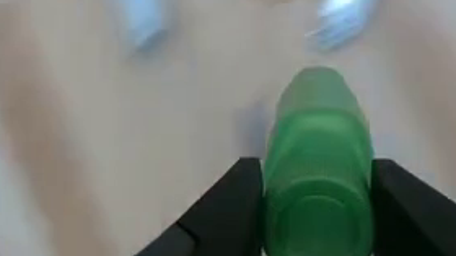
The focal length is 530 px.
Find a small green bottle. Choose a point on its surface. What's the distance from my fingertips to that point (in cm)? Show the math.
Where the fingertips would meet: at (319, 181), depth: about 10.9 cm
Small green bottle: at (321, 152), depth: about 9.6 cm
Ahead = object depth - fingertip depth = 9.6 - 10.9 = -1.3 cm
Right of the fingertips: about -0.1 cm
Down from the fingertips: about -0.7 cm
Straight-line distance = sqrt(ahead^2 + right^2 + down^2) = sqrt((-1.3)^2 + (-0.1)^2 + (-0.7)^2) = 1.5 cm
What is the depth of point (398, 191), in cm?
8.8
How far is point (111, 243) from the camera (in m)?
0.30
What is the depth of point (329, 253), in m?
0.09
